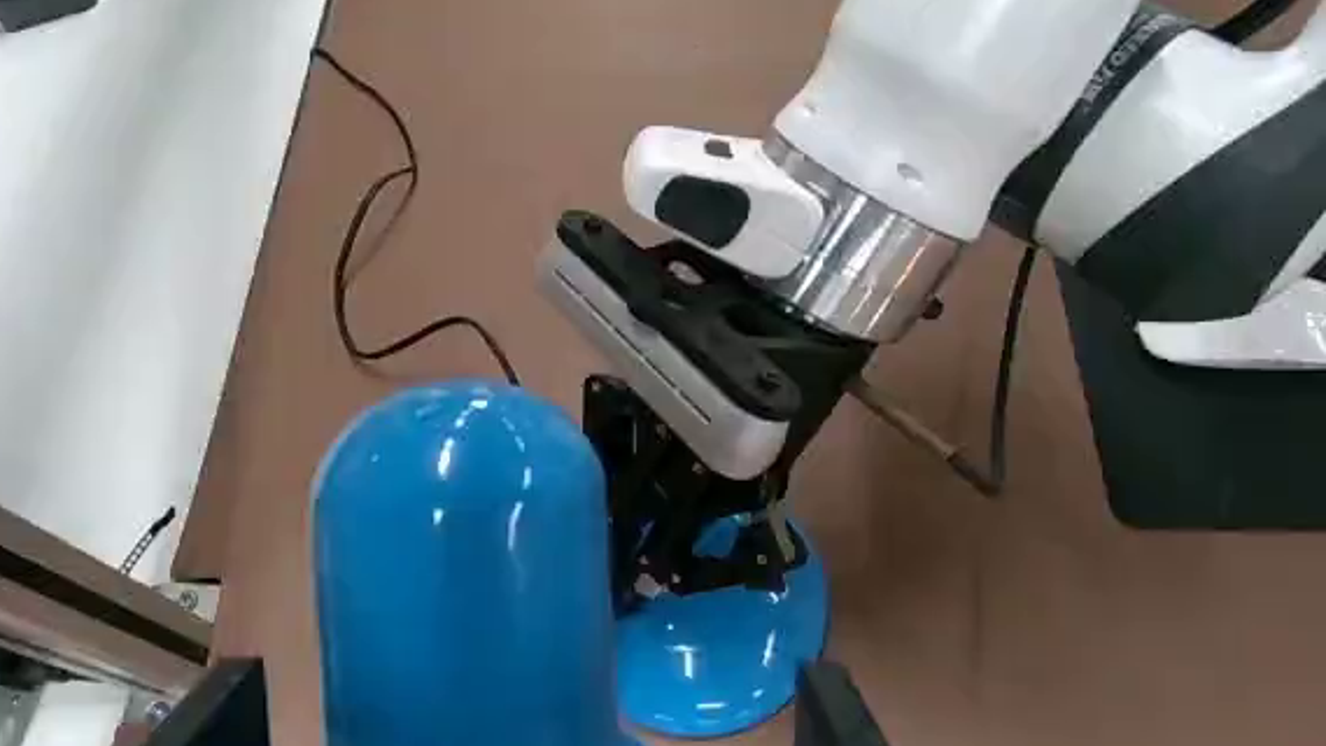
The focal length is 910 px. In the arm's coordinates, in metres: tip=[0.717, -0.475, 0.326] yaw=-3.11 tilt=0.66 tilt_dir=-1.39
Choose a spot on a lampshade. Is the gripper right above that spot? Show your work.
Lampshade: at (467, 672)
Spot straight below the gripper: (536, 674)
Offset right in the image ≈ -0.007 m
Offset up in the image ≈ -0.003 m
Image right, in the arm's axes = (cos(yaw), sin(yaw)) = (cos(-3.11), sin(-3.11)) = (-1.000, -0.032)
Image up, in the arm's axes = (-sin(yaw), cos(yaw)) = (0.032, -1.000)
Move = offset right × image right + offset up × image up = -0.007 × (-1.000, -0.032) + (-0.003) × (0.032, -1.000) = (0.007, 0.003) m
Target = tip + move = (0.717, -0.475) + (0.007, 0.003) = (0.724, -0.472) m
Distance to move = √(0.007² + 0.003²) = 0.008 m
Lined up (within 0.02 m)? 0.008 < 0.02, so yes
